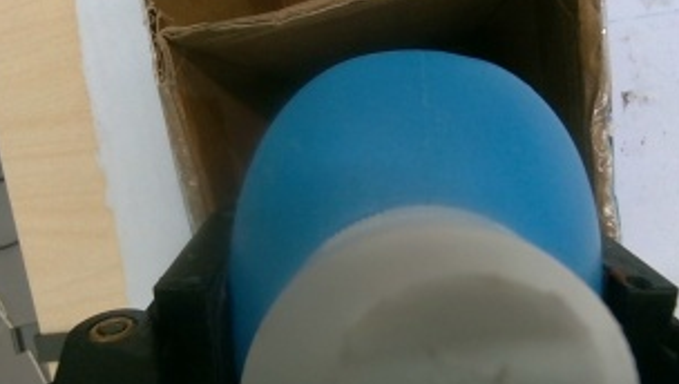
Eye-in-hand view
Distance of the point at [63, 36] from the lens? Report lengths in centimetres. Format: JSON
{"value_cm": 31.2}
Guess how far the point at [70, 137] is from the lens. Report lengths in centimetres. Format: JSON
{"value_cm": 32.0}
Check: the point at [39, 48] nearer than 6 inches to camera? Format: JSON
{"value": false}
